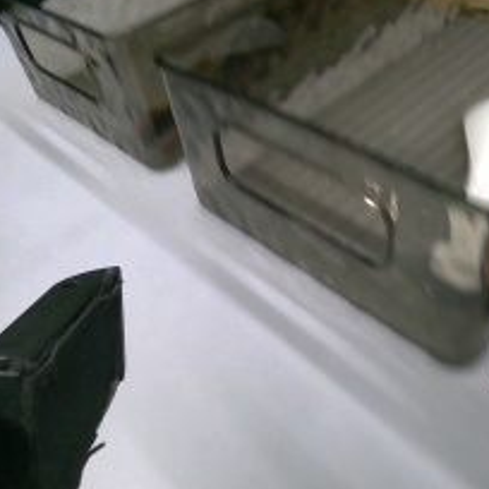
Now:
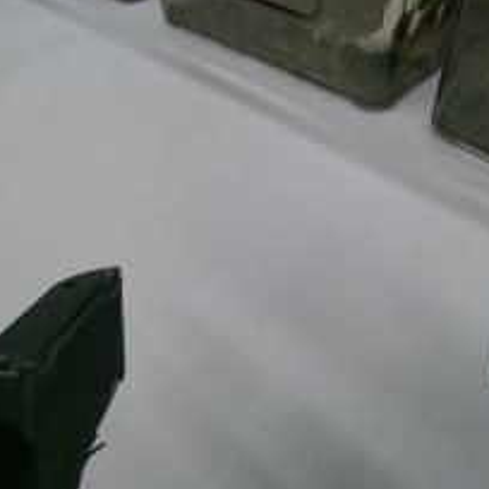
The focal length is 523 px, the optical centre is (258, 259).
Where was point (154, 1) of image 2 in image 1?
[186, 175]
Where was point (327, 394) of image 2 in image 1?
out of view
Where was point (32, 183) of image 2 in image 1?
hidden
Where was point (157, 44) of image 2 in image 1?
[189, 239]
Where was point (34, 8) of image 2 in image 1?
[58, 178]
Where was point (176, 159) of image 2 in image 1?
[214, 441]
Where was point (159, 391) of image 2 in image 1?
out of view
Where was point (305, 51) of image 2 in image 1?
[368, 288]
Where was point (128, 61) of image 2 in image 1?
[158, 266]
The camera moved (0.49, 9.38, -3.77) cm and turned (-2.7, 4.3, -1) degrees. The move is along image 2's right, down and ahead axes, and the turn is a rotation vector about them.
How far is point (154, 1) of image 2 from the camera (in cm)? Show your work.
Same point in image 1: (186, 175)
Lens distortion: small
Without the rotation = (186, 175) rotated by (2.7, -4.3, 1) degrees = (146, 147)
Shift in y = 147 − 1 = 146 px
Pixels from centre = 147 − 259 = -112 px
Depth = (focal length × move down − pixels from centre × move ahead) / shift = (523 × 9.38 − (-112) × (-3.77)) / 146 = (4905.74 − 422.24) / 146 = 4483.5 / 146 = 30.7 cm
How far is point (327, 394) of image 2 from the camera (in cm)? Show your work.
Same point in image 1: out of view, so can't triangulate
Estimated depth ≈ 14.4 cm
